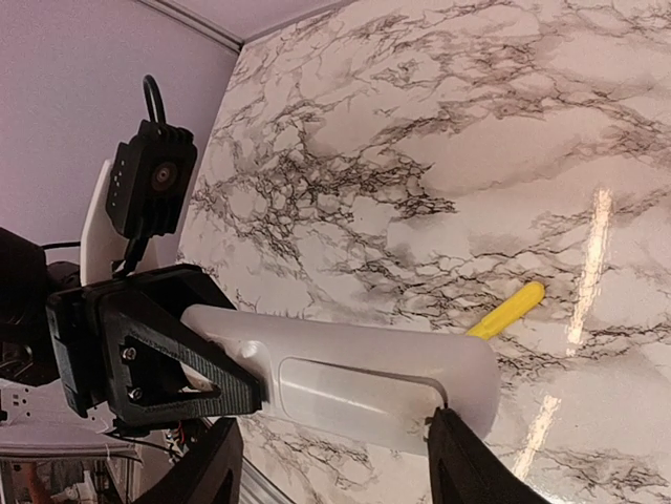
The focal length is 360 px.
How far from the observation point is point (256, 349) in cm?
13.3

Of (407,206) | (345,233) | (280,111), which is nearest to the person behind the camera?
(407,206)

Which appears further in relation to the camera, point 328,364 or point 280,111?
point 280,111

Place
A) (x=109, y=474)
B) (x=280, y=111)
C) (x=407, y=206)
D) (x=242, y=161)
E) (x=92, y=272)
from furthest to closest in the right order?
(x=109, y=474), (x=242, y=161), (x=280, y=111), (x=407, y=206), (x=92, y=272)

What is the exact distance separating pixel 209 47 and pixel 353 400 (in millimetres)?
851

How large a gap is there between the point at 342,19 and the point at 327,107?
0.17 metres

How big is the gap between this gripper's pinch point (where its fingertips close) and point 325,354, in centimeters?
3.0

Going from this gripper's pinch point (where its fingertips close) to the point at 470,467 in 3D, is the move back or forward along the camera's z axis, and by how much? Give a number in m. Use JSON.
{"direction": "back", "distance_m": 0.030}

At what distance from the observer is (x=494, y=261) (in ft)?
0.94

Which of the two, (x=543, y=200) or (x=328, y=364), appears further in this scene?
(x=543, y=200)

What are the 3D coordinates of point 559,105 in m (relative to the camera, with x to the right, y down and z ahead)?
(0.210, -0.129, 0.263)

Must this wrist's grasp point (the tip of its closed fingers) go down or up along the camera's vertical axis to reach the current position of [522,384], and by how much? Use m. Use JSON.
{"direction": "down", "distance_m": 0.058}

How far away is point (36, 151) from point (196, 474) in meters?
0.72

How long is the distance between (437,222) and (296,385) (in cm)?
24.9

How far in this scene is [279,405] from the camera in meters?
0.13

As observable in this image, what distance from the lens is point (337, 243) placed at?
16.18 inches

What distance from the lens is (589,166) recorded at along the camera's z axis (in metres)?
0.24

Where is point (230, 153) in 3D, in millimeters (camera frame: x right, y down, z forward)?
(-175, -171, 622)

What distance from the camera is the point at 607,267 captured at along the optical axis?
0.22 meters

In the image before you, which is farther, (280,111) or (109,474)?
(109,474)

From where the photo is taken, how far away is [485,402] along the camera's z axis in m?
0.10

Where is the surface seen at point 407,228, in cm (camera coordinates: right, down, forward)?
(8.0, -2.1, 35.3)

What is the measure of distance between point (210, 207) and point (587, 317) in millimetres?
591

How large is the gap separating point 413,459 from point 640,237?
277 millimetres

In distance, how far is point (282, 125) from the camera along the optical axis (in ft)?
1.74

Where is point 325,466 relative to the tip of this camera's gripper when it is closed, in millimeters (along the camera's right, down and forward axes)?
(-4, 195, 267)

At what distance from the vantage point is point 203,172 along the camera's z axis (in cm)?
67.9
